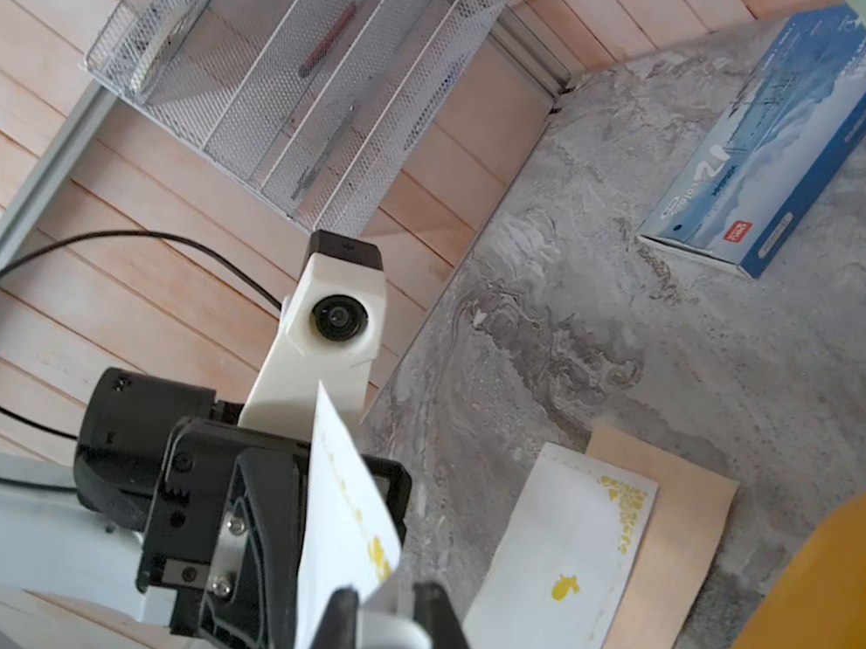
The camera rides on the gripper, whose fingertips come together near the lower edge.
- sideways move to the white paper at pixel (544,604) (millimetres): right 89
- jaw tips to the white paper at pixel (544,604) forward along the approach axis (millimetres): 170
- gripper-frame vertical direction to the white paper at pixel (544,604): down
